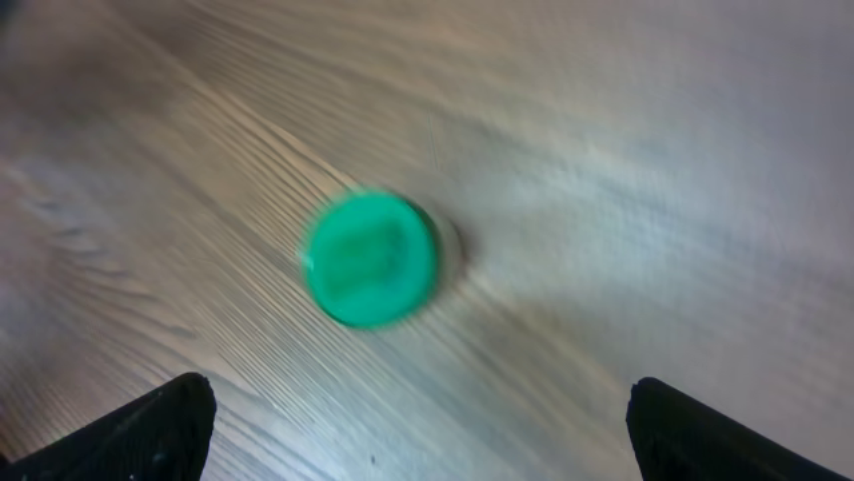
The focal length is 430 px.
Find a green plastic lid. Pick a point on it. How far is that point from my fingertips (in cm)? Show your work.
Where the fingertips would meet: at (422, 398), depth ≈ 9.5 cm
Green plastic lid: at (371, 254), depth ≈ 19.9 cm
Ahead = object depth - fingertip depth = 19.9 - 9.5 = 10.4 cm
Right of the fingertips ≈ -2.3 cm
Down from the fingertips ≈ -2.8 cm
Distance = √(ahead² + right² + down²) = √(10.4² + (-2.3)² + (-2.8)²) = 11.0 cm
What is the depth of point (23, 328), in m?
0.37
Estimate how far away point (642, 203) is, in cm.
24.6
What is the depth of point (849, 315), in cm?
21.9
